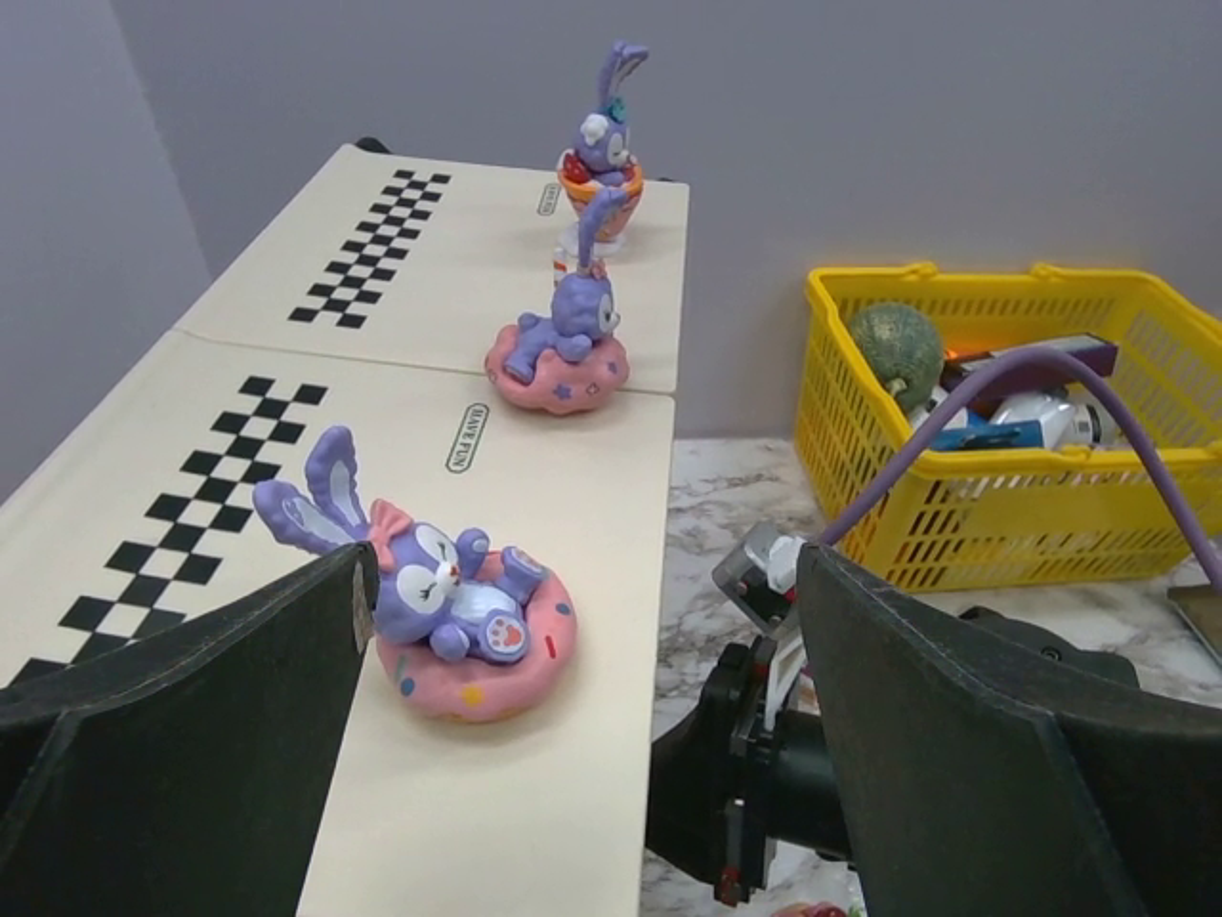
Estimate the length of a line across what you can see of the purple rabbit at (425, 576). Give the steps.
Real span: about 7.6 cm
Endpoints: (312, 496), (527, 648)
Apparent span = sqrt((527 - 312)^2 + (648 - 496)^2) = 263 px
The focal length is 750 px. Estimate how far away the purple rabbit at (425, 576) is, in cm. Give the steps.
Depth = focal length * real span / apparent span = 750 * 7.6 / 263 = 21.7 cm
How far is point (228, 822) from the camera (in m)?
0.09
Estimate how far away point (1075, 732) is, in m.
0.06
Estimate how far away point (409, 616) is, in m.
0.21
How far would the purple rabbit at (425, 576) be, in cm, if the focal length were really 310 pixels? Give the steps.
Depth = focal length * real span / apparent span = 310 * 7.6 / 263 = 9.0 cm
